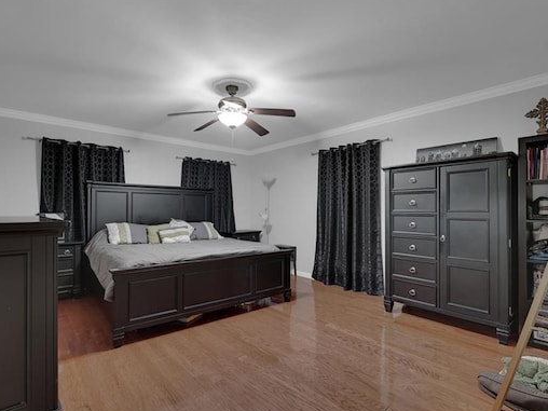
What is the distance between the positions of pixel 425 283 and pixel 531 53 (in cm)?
217

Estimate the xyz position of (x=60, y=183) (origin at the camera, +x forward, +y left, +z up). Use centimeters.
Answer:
(392, 284, 29)

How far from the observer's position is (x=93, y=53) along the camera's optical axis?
232cm

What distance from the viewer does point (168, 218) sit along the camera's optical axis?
4801 mm

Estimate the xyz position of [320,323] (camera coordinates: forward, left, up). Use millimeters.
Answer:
(3131, -461, -1183)

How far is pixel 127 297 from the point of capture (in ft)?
8.48

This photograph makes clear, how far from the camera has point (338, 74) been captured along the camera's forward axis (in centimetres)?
282

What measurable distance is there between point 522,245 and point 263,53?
274 centimetres

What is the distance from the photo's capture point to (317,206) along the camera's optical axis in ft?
16.0

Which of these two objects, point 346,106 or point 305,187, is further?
point 305,187

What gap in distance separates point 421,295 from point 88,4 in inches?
146

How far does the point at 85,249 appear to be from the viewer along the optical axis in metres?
3.91

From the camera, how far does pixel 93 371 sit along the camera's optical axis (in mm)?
2093

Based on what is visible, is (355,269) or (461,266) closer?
(461,266)

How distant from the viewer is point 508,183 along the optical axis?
283 cm

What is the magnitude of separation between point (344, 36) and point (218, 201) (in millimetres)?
3910

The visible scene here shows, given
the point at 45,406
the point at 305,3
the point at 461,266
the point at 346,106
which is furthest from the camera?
the point at 346,106

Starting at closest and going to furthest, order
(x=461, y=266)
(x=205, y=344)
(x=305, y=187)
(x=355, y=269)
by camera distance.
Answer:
(x=205, y=344) < (x=461, y=266) < (x=355, y=269) < (x=305, y=187)

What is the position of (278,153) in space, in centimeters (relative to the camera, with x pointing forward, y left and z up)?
(566, -7, 95)

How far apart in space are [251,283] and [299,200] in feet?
7.18

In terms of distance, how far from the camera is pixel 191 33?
2.10 meters

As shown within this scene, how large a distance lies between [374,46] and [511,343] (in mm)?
2750
